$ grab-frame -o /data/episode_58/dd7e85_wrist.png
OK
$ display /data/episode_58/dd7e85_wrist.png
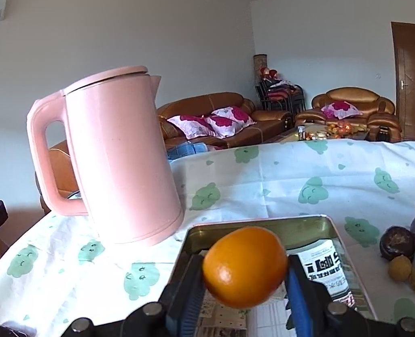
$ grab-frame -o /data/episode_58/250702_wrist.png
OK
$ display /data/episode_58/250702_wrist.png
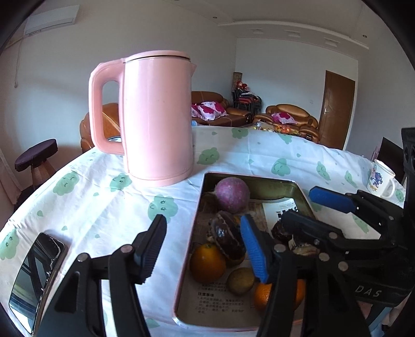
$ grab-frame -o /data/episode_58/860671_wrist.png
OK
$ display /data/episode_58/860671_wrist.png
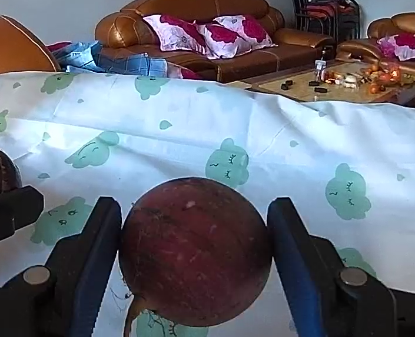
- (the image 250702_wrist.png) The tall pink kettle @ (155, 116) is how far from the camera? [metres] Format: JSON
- {"estimate_m": 0.224}
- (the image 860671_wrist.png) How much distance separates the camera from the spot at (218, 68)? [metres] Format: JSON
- {"estimate_m": 2.364}
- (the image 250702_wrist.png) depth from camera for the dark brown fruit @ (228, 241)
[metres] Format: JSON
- {"estimate_m": 0.126}
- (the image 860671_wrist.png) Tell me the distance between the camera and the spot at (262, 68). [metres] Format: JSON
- {"estimate_m": 2.619}
